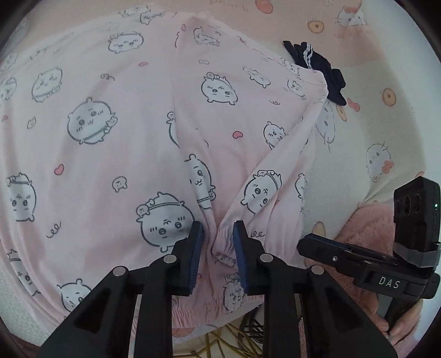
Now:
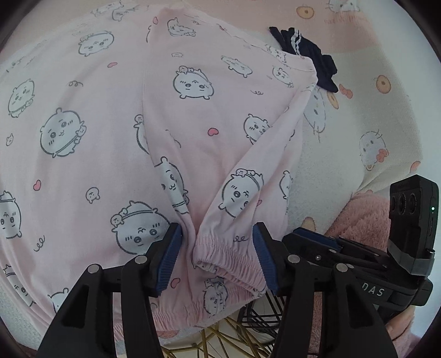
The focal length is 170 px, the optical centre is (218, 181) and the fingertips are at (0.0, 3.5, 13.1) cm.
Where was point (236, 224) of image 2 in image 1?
[255, 219]
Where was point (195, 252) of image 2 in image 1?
[215, 244]
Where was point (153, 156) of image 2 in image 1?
[183, 152]
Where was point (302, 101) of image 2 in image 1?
[314, 112]
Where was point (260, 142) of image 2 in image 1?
[278, 148]
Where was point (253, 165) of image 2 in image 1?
[272, 166]
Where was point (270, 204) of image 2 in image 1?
[287, 204]
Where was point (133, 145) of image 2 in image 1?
[164, 139]
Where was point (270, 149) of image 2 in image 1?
[288, 154]
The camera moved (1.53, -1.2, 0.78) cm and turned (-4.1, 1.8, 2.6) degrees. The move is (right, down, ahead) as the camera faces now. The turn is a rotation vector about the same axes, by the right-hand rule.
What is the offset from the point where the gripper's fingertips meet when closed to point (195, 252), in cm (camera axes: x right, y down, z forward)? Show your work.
Match in image 1: (215, 244)
Lens distortion: too large to triangulate
Depth by eye ≈ 11.5 cm
Right of the camera ≈ -1.6 cm
Down from the camera ≈ 5.1 cm
From the fingertips = (right, down, depth) - fingertips = (-1.6, 5.1, 11.5) - (0.0, 3.5, 13.1) = (-1.6, 1.6, -1.6) cm
If I closed now, would that point be between the fingertips? maybe
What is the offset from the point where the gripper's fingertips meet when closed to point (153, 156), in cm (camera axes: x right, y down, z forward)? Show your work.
Match in image 1: (183, 152)
Lens distortion: too large to triangulate
Depth by eye ≈ 11.7 cm
Right of the camera ≈ -4.7 cm
Down from the camera ≈ -1.8 cm
From the fingertips = (right, down, depth) - fingertips = (-4.7, -1.8, 11.7) - (0.0, 3.5, 13.1) = (-4.7, -5.3, -1.4) cm
If I closed now, would that point be between the fingertips? no
